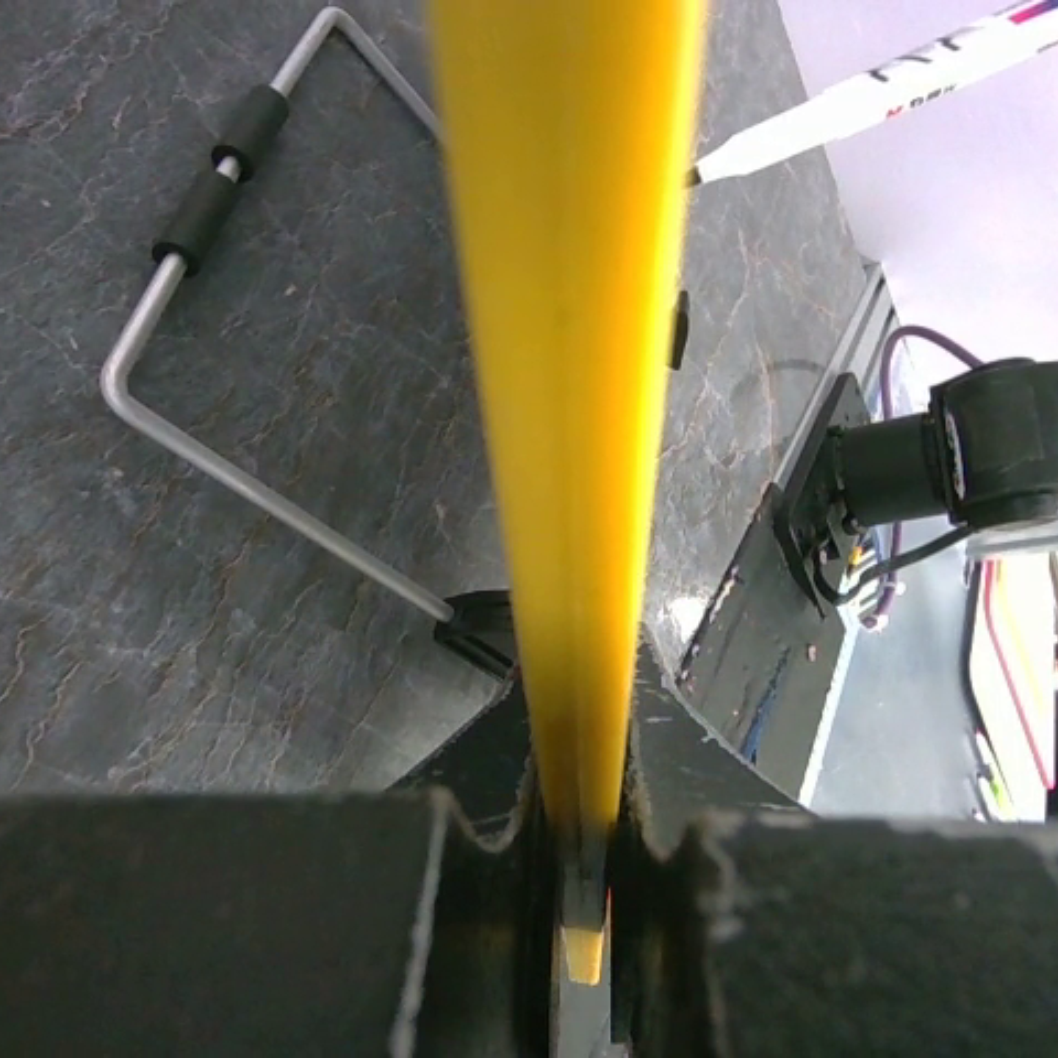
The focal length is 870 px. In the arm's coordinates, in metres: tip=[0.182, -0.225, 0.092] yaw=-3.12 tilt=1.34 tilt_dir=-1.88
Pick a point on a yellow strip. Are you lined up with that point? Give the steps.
Yellow strip: at (567, 100)
Going straight down, the gripper lands at: (274, 688)
Error right in the image ≈ -0.095 m (measured in the arm's xy plane; from this camera angle, the point appears right of the landing spot)
Error up in the image ≈ 0.002 m
Image right, in the arm's axes = (cos(yaw), sin(yaw)) = (cos(-3.12), sin(-3.12)) = (-1.000, -0.022)
Image up, in the arm's axes = (-sin(yaw), cos(yaw)) = (0.022, -1.000)
Move = error right × image right + error up × image up = -0.095 × (-1.000, -0.022) + 0.002 × (0.022, -1.000) = (0.095, 0.000) m
New position = tip + move = (0.182, -0.225) + (0.095, 0.000) = (0.277, -0.225) m
Distance to move = √(0.095² + 0.000²) = 0.095 m
Lined up (within 0.02 m)? 0.095 ≥ 0.02, so no
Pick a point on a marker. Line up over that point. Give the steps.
Marker: at (1008, 38)
Going straight down, the gripper lands at: (274, 688)
Error right in the image ≈ 0.037 m
Error up in the image ≈ 0.115 m
Image right, in the arm's axes = (cos(yaw), sin(yaw)) = (cos(-3.12), sin(-3.12)) = (-1.000, -0.022)
Image up, in the arm's axes = (-sin(yaw), cos(yaw)) = (0.022, -1.000)
Move = error right × image right + error up × image up = 0.037 × (-1.000, -0.022) + 0.115 × (0.022, -1.000) = (-0.034, -0.116) m
New position = tip + move = (0.182, -0.225) + (-0.034, -0.116) = (0.148, -0.341) m
Distance to move = √((-0.034)² + (-0.116)²) = 0.121 m
Lined up before the move (within 0.02 m)? 0.121 ≥ 0.02, so no
